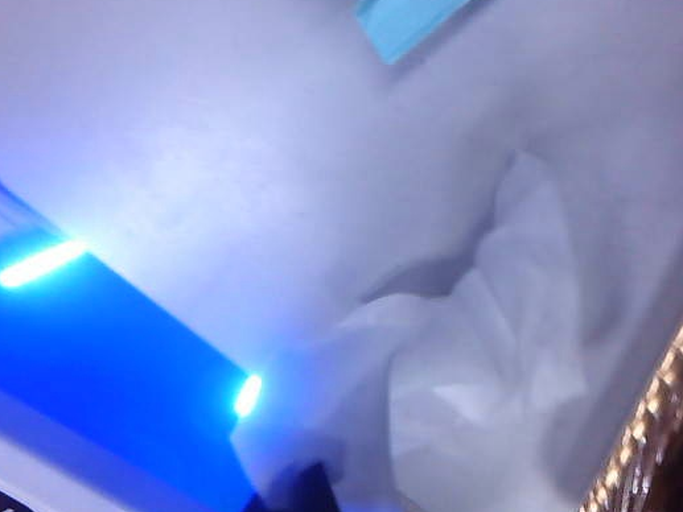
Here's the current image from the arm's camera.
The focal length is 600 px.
please estimate depth for pixel [200, 252]
21.3 centimeters
Pixel [132, 256] to pixel [407, 45], how far?
13.1 centimeters
How much further from the camera does pixel [21, 418] appear to be than pixel [132, 256]?
6.3 centimeters
Of pixel [534, 13] and pixel [317, 511], which lies nearer to the camera?
Pixel [317, 511]
